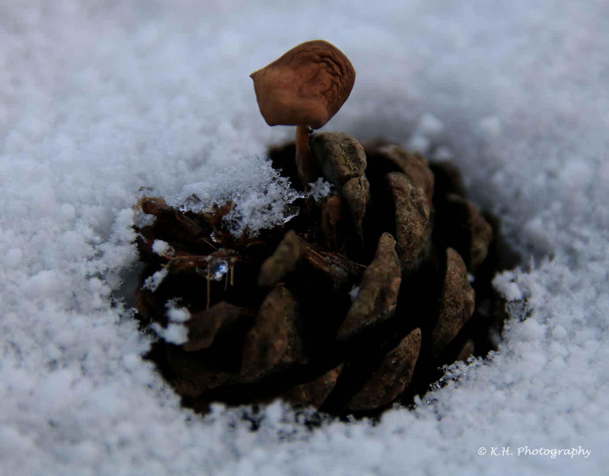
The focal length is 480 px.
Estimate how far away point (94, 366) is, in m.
0.077
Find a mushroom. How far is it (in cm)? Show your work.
Position in the image: (304, 94)
Endpoints: (304, 188), (315, 39)
Size in pixels = √((315 - 304)² + (188 - 39)²) = 149 px
Physical size ≈ 2.2 cm
Depth = focal length · physical size / size in pixels = 480 · 2.2 / 149 = 7.1 cm
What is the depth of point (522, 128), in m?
0.104
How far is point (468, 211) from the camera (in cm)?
9.0
